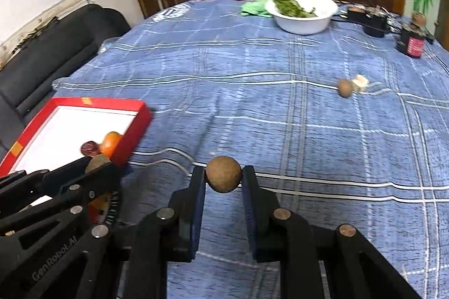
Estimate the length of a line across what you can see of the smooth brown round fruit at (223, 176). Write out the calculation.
Actual span ≈ 2.0 cm
Opposite edges: (223, 156), (223, 193)
Span in pixels = 193 − 156 = 37 px
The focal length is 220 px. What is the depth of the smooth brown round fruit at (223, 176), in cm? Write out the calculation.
Depth = focal length × actual span / span in pixels = 220 × 2.0 / 37 = 11.9 cm
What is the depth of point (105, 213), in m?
0.184
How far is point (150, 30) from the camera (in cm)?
51.9
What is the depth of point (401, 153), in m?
0.164
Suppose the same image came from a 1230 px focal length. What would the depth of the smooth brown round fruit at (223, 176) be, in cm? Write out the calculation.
Depth = focal length × actual span / span in pixels = 1230 × 2.0 / 37 = 66.5 cm
